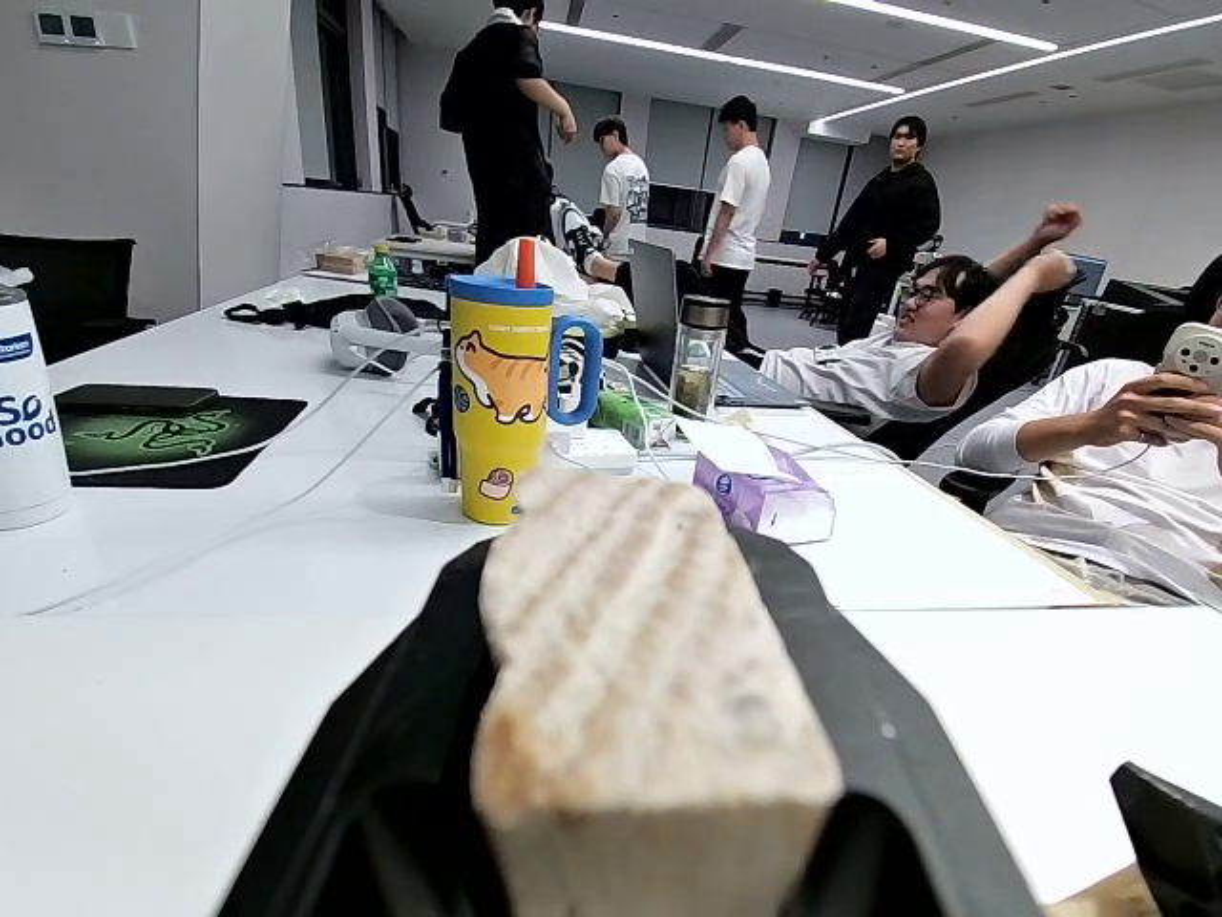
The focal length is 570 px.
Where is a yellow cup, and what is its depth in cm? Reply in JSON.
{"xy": [506, 335], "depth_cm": 45.5}
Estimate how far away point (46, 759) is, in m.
0.273
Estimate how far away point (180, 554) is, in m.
0.437
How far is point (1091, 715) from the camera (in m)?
0.380
